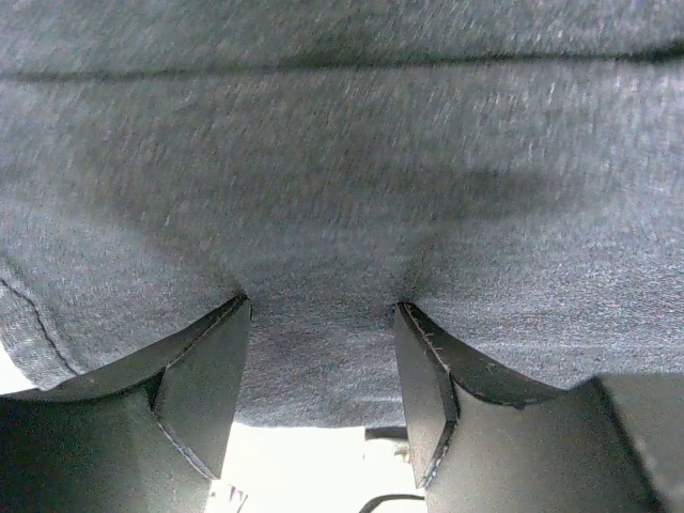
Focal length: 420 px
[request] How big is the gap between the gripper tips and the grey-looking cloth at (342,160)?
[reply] Something like 0.073 m.
